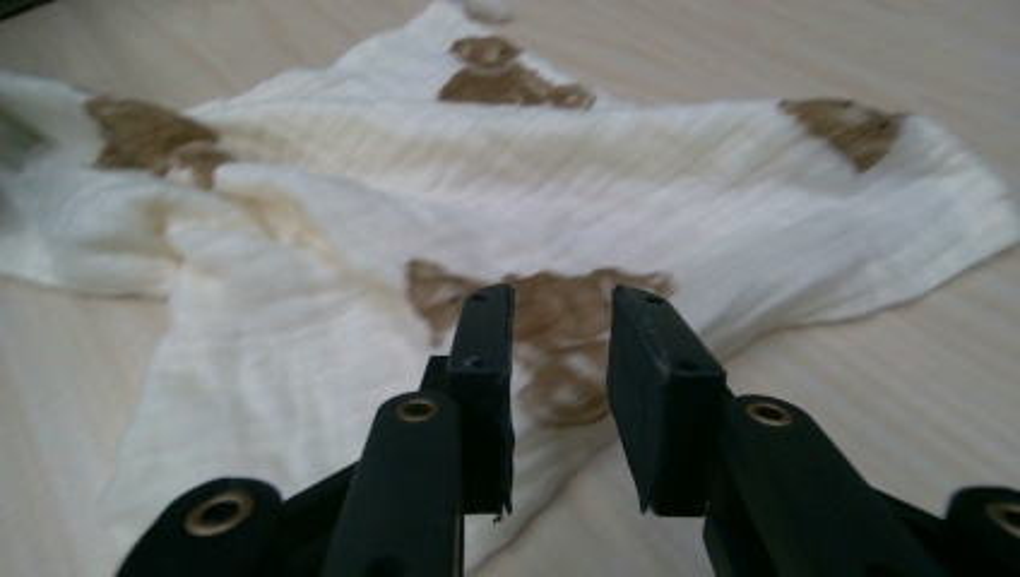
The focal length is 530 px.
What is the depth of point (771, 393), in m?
0.150
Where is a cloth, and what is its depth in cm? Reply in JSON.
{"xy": [345, 198], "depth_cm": 20.0}
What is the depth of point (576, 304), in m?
0.166
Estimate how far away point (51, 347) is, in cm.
17.2
